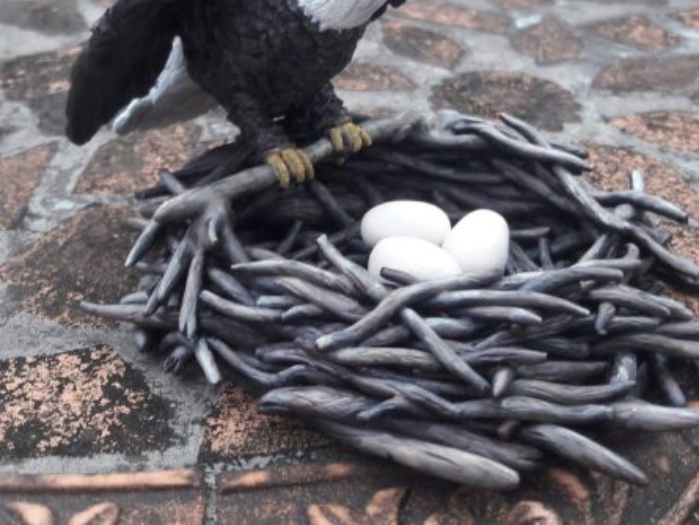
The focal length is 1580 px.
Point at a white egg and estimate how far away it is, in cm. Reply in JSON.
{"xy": [404, 222], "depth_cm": 31.6}
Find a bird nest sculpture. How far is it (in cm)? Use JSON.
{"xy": [451, 334], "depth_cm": 28.5}
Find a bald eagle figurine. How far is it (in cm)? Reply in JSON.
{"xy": [252, 22], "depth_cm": 31.9}
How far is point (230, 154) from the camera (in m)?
0.341
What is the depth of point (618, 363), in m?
0.291
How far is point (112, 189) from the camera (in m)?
0.395
